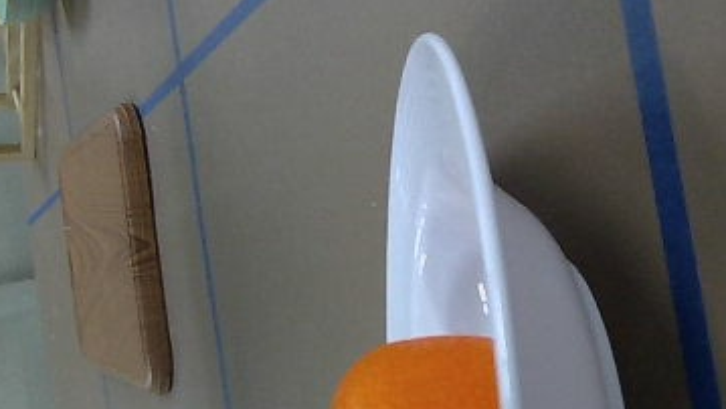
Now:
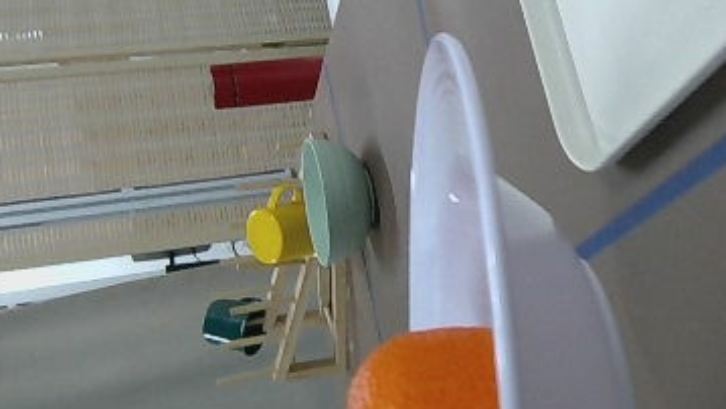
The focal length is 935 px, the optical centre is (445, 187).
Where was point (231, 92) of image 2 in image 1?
out of view
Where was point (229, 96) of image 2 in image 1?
out of view
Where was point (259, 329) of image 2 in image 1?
out of view
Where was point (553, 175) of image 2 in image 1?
out of view
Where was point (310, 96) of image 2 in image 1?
out of view
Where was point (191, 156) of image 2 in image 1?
out of view
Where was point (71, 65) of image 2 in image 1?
out of view
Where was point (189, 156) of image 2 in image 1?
out of view
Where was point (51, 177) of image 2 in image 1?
out of view
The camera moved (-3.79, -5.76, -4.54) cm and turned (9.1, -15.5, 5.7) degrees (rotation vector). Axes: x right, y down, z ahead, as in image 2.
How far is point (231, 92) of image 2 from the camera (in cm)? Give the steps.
Match in image 1: out of view, so can't triangulate
Depth by eye ≈ 132.4 cm
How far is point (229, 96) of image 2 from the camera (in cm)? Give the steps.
Match in image 1: out of view, so can't triangulate
Depth by eye ≈ 132.5 cm
